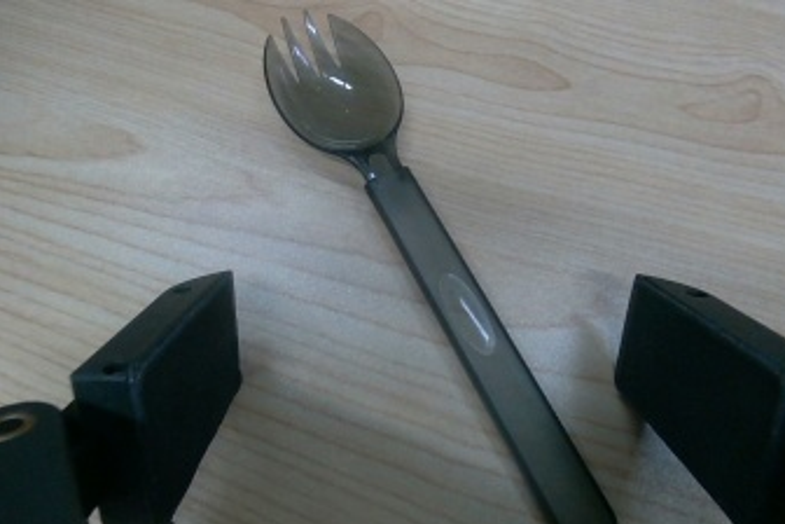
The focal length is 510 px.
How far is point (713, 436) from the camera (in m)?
0.069
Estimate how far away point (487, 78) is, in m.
0.136
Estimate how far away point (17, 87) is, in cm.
13.8
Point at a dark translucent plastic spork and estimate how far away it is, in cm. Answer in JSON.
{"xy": [339, 99], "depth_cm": 12.5}
